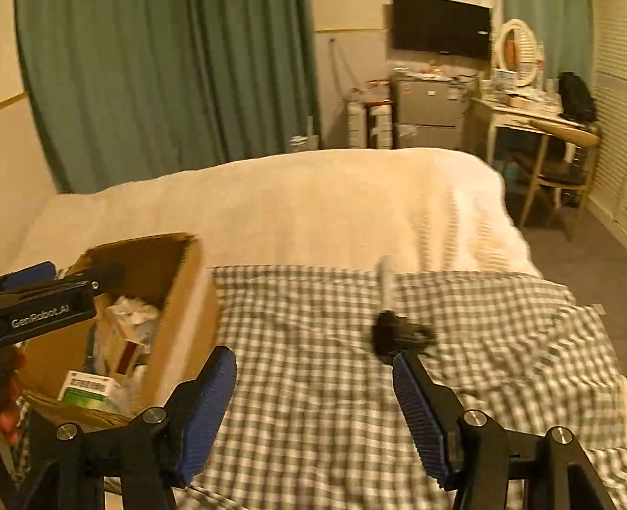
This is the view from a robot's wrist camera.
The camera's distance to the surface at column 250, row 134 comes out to 2.40m.
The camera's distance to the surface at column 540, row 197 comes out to 2.00m.
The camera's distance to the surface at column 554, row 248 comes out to 1.53m.
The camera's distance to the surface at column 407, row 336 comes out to 0.40m.
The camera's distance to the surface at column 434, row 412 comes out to 0.07m.
